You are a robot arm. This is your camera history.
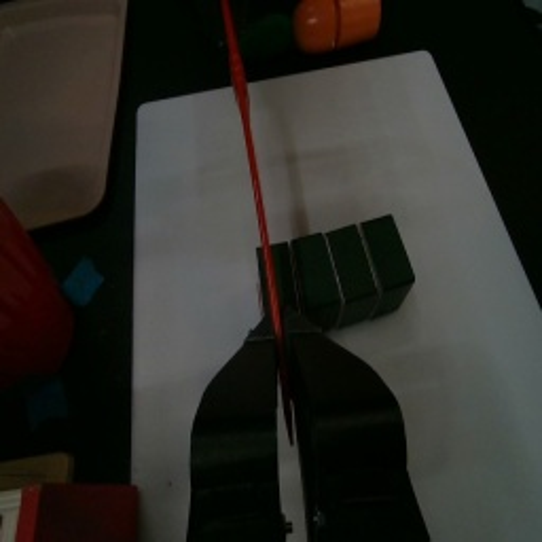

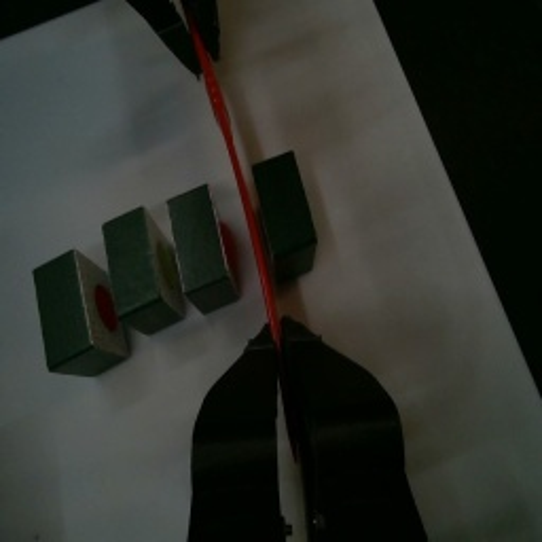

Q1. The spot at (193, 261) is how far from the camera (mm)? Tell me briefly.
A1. Maybe 133 mm.

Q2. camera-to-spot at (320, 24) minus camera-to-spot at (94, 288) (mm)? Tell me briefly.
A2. It's 53 mm deeper.

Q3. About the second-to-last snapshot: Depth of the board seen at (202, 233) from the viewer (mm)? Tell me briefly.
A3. Somewhere near 226 mm.

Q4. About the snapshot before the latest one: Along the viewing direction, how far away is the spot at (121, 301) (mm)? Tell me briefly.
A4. The spot at (121, 301) sits about 214 mm away.

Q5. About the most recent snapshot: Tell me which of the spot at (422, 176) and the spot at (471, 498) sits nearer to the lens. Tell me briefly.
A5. Pretty sure it's the spot at (471, 498).

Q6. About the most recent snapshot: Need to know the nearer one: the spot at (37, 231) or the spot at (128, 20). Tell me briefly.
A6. The spot at (37, 231), I think.

